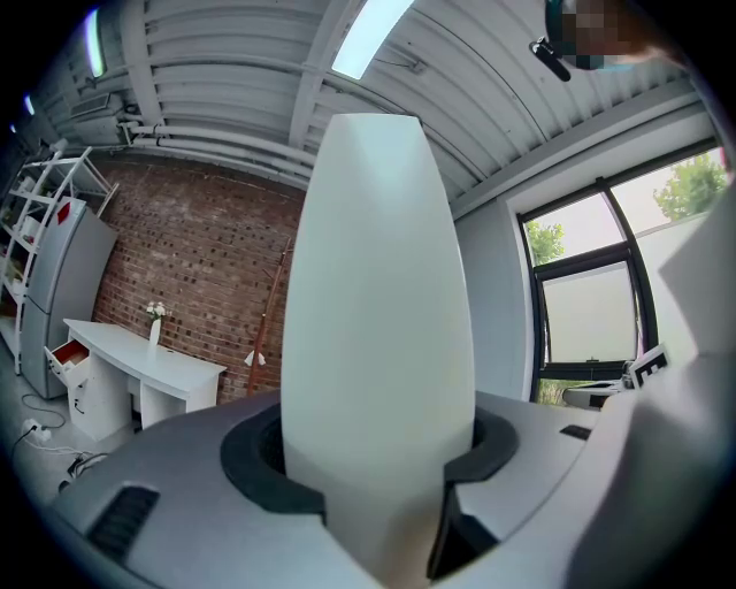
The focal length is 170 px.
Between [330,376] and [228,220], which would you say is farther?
[228,220]

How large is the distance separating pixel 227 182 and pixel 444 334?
223.8 centimetres

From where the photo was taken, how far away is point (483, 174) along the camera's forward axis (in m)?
1.388

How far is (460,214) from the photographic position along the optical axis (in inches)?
68.86

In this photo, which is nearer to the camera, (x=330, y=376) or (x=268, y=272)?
(x=330, y=376)

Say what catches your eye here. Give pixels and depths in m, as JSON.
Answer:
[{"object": "board", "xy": [378, 335], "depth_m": 0.068}]

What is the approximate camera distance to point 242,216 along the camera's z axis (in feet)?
4.352

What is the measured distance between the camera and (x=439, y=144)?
4.117ft

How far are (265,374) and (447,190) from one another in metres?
2.607

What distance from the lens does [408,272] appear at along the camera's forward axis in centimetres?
7.5

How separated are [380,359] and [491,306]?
5.337 ft

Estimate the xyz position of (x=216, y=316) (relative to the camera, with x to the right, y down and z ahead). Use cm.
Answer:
(-123.8, 17.4, 113.3)

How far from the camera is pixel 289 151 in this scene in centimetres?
116.9

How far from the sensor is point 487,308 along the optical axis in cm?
135.4

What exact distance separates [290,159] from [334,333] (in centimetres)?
198.0

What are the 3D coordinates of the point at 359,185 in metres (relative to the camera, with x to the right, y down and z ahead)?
(-0.006, -0.060, 0.085)

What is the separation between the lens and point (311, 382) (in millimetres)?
62
